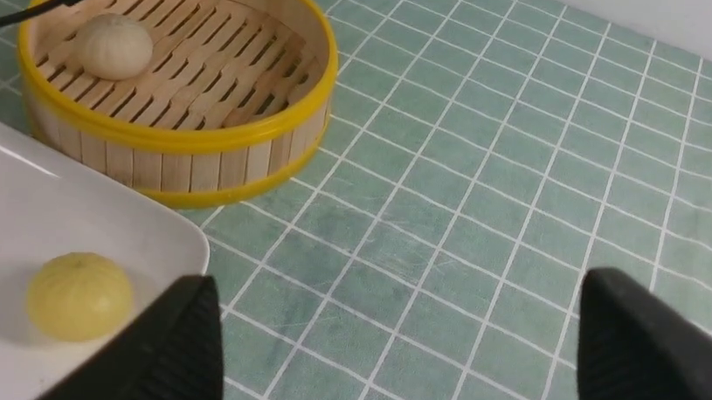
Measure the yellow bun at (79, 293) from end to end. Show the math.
Actual size ≈ 4.8 cm
Edges: (79, 252), (79, 341)
Size in pixels = 341 - 252 = 89 px
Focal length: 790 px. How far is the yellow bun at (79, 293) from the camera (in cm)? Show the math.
Distance from the camera = focal length · actual size / size in pixels = 790 · 4.8 / 89 = 42.6 cm
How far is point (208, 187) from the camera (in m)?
0.536
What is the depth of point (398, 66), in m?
0.710
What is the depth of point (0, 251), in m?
0.484
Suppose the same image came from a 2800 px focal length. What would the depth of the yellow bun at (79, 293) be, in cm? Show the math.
Distance from the camera = focal length · actual size / size in pixels = 2800 · 4.8 / 89 = 151.0 cm
